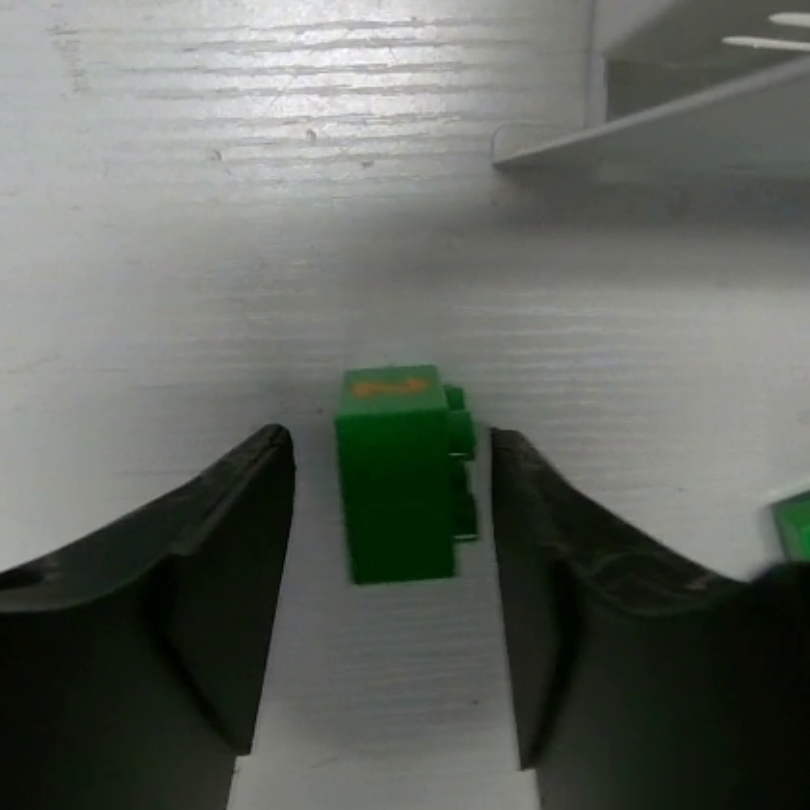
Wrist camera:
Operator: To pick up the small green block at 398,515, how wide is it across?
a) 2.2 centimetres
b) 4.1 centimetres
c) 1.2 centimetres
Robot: a)
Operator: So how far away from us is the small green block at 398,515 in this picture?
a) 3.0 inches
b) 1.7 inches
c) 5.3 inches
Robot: c)
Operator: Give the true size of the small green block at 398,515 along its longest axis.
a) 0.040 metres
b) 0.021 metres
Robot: a)
